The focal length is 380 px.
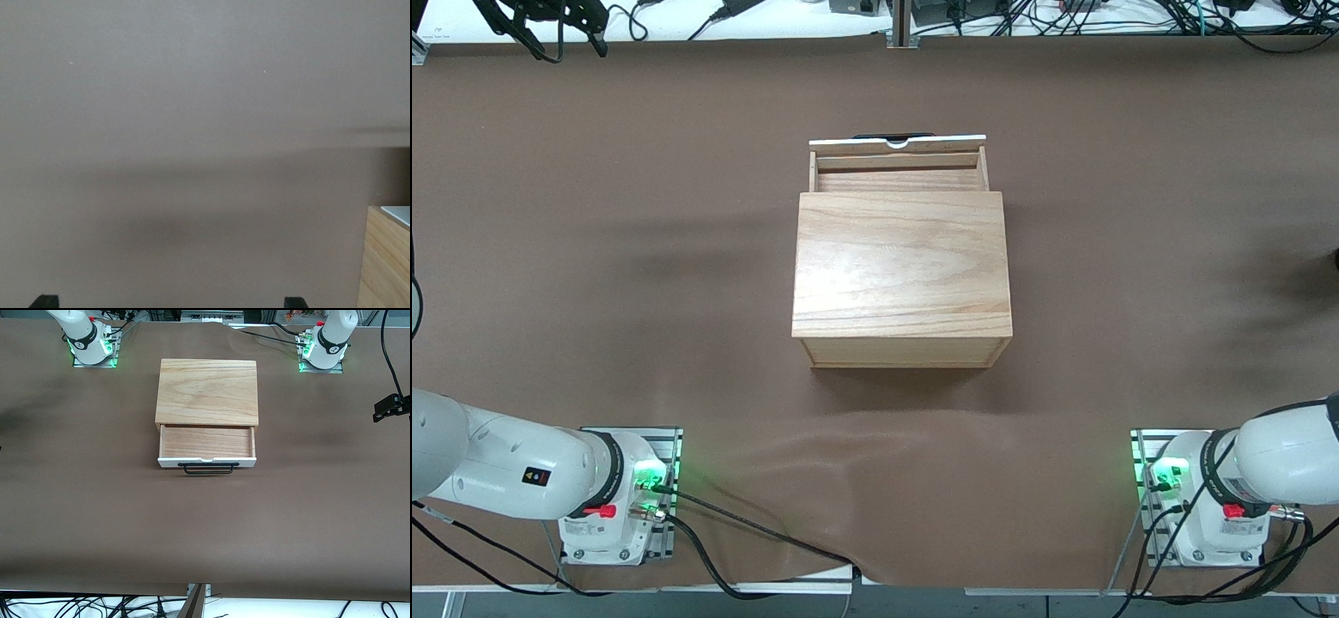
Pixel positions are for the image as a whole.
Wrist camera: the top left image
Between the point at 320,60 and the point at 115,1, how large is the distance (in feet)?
0.981

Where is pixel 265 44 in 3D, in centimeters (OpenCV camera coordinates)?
(8.5, -15.4, 54.1)

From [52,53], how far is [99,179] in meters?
0.192

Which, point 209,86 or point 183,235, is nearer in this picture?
point 209,86

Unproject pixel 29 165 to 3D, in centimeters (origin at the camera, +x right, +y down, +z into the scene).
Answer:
(-26.0, 1.7, 55.8)

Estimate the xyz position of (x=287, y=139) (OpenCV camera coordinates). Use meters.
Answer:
(0.124, -0.021, 0.572)

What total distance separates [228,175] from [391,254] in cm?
25.6

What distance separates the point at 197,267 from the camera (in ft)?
1.981

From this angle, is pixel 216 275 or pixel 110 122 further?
pixel 216 275

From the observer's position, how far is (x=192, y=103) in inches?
21.75

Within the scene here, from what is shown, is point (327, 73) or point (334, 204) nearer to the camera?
point (327, 73)

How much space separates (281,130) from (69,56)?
322mm

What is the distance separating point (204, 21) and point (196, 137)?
0.539ft

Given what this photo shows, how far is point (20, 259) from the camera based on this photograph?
0.587 metres

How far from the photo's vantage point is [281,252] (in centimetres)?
60.7

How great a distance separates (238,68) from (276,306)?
390 millimetres

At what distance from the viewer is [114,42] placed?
1.735 ft

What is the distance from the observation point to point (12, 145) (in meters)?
0.550

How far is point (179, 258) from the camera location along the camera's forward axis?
600 mm

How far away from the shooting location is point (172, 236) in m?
0.592

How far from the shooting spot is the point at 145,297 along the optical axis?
61.0 centimetres
